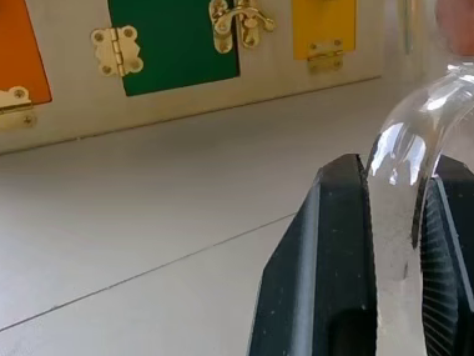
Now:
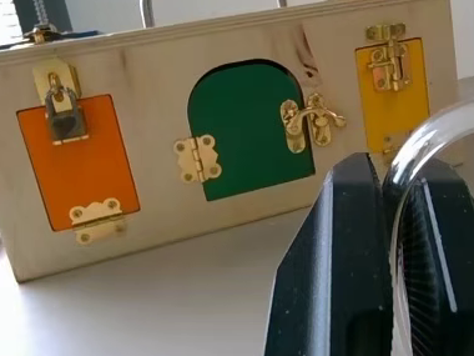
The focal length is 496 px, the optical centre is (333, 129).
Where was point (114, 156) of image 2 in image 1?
[21, 41]
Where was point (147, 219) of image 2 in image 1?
[60, 111]
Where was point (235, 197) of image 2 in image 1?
[156, 94]
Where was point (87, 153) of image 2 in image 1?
out of view
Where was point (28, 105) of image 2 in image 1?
out of view
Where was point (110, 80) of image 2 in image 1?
out of view
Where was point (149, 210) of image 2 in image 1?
[61, 102]
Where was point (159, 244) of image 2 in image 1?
[72, 137]
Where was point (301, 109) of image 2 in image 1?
[230, 8]
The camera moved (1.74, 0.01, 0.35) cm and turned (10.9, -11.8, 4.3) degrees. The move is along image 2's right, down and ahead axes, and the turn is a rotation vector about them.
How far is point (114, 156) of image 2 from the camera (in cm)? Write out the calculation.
Match in image 1: (21, 41)
Lens distortion: too large to triangulate
Depth ≈ 26.8 cm
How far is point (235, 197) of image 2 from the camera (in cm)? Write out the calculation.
Match in image 1: (156, 94)
Lens distortion: small
Corrected for the turn = (156, 94) rotated by (-10.9, 11.8, -4.3) degrees = (266, 197)
Disparity in x = 266 − 235 = 31 px
Pixels from centre = 266 − 333 = -67 px
Depth = (focal length × move right − pixels from centre × move ahead) / disparity = (496 × 1.74 − (-67) × 0.35) / 31 = (863.04 − (-23.45)) / 31 = 886.49 / 31 = 28.6 cm
